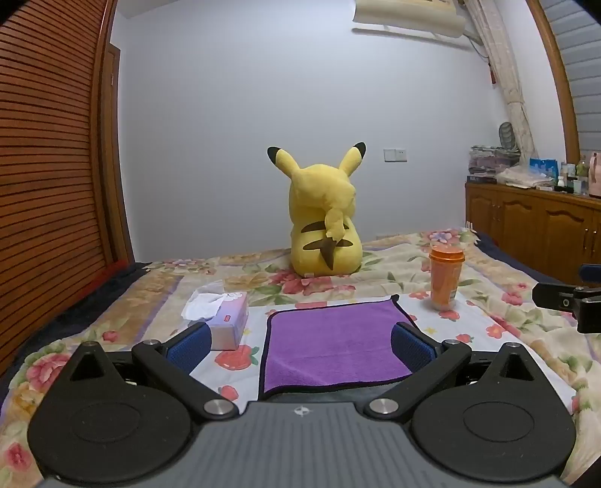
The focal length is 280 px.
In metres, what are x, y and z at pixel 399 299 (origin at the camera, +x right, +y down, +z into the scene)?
(0.231, 0.097, 0.646)

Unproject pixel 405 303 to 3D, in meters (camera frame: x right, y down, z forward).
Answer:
(0.240, 0.103, 0.627)

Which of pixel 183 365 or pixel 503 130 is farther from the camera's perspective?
pixel 503 130

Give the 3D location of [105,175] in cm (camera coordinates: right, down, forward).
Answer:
(-72.8, -31.0, 80.4)

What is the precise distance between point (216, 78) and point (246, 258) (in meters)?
1.36

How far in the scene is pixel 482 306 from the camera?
57.5 centimetres

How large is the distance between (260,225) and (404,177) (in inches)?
41.86

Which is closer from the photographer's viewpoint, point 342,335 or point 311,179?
point 342,335

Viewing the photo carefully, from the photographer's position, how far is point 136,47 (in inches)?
54.96

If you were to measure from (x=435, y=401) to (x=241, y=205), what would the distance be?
1871 millimetres

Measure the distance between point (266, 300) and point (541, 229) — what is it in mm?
1476

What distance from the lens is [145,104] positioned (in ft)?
5.11

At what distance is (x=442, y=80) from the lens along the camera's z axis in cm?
162.1

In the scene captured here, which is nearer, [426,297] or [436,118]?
[426,297]

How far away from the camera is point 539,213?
1.11 m

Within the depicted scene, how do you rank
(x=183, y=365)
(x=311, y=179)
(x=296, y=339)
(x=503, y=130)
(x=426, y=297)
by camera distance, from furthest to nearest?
(x=503, y=130) → (x=311, y=179) → (x=426, y=297) → (x=296, y=339) → (x=183, y=365)

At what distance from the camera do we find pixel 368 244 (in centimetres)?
116.7

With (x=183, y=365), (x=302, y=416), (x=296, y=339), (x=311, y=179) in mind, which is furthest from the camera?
(x=311, y=179)

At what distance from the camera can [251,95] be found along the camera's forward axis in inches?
63.81

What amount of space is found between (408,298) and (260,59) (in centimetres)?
181.4

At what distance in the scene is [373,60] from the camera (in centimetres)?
158.1

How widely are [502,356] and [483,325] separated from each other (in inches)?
20.20

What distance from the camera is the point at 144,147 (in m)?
1.65
